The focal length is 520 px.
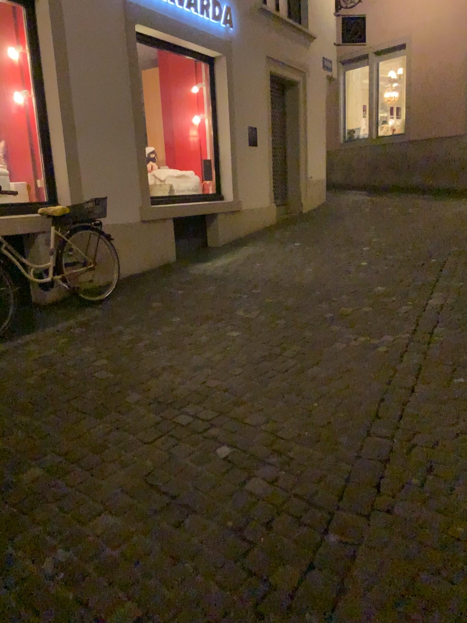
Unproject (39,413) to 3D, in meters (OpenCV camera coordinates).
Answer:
(-1.05, 0.59, 2.79)

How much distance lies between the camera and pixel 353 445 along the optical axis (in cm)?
239

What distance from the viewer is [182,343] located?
12.0 feet

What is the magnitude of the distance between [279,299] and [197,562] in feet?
9.79

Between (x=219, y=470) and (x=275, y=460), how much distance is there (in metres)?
0.26

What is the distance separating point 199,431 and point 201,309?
6.28 ft

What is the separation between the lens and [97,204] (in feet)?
16.0

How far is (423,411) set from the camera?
261 centimetres

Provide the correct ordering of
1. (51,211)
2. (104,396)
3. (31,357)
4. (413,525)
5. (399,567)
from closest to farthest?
(399,567) < (413,525) < (104,396) < (31,357) < (51,211)

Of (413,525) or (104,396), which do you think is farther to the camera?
(104,396)

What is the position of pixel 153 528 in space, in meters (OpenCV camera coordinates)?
(-0.30, 0.84, 1.94)

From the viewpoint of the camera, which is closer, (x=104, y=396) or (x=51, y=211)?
(x=104, y=396)

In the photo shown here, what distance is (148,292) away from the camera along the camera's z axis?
498 centimetres

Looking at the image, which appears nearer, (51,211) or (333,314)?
(333,314)

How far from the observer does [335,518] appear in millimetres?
1949

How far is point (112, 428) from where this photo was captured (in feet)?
8.60

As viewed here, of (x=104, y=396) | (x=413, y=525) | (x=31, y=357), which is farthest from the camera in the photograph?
(x=31, y=357)

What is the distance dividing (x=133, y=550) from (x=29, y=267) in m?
2.99

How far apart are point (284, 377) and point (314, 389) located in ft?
0.73

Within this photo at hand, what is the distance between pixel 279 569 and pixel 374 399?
1278 mm

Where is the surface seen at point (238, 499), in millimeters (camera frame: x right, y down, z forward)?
(24, 784, 2080)

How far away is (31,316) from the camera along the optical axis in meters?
4.28

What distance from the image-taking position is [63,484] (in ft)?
7.25
